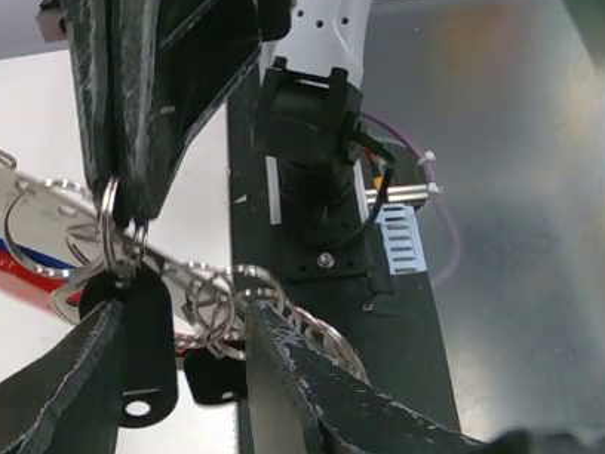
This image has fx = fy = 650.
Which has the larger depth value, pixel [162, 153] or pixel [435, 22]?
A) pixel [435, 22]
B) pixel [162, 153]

A) pixel [435, 22]

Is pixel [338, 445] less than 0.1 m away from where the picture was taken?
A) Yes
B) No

A) Yes

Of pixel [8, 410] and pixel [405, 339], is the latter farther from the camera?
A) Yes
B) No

A) Yes

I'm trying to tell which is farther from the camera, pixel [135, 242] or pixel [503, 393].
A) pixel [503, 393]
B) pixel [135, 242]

A) pixel [503, 393]

